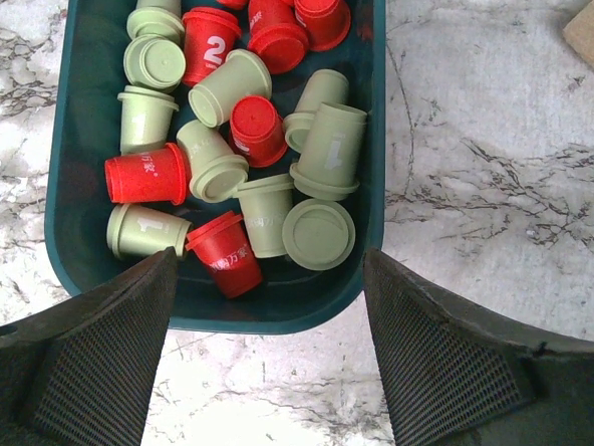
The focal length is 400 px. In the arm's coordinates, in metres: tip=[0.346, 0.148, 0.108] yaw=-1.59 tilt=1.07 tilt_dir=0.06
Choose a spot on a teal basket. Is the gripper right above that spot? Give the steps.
Teal basket: pixel (298, 298)
Spot straight below the gripper: (288, 271)
Offset right in the picture ≈ 0.008 m
Offset up in the picture ≈ -0.015 m
Picture right, in the arm's axes = (cos(yaw), sin(yaw)) = (cos(-1.59), sin(-1.59)) = (-0.019, -1.000)
Picture up, in the arm's axes = (-sin(yaw), cos(yaw)) = (1.000, -0.019)
Move = offset right × picture right + offset up × picture up = 0.008 × (-0.019, -1.000) + (-0.015) × (1.000, -0.019) = (-0.015, -0.008) m
Target = tip + move = (0.346, 0.148) + (-0.015, -0.008) = (0.331, 0.140) m
Distance to move = √((-0.015)² + (-0.008)²) = 0.017 m
Lined up (within 0.02 m)? 0.017 < 0.02, so yes
